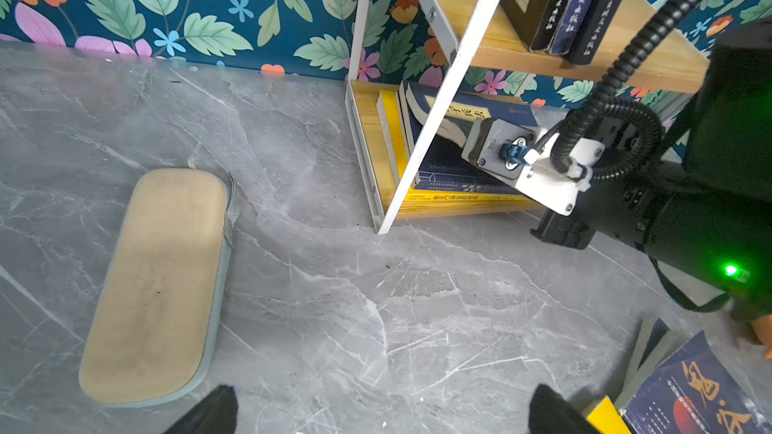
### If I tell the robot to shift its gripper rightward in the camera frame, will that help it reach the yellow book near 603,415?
yes

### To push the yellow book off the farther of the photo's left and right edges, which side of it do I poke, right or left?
right

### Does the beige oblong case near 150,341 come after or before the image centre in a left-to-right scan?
before

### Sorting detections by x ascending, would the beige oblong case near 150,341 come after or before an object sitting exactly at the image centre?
before

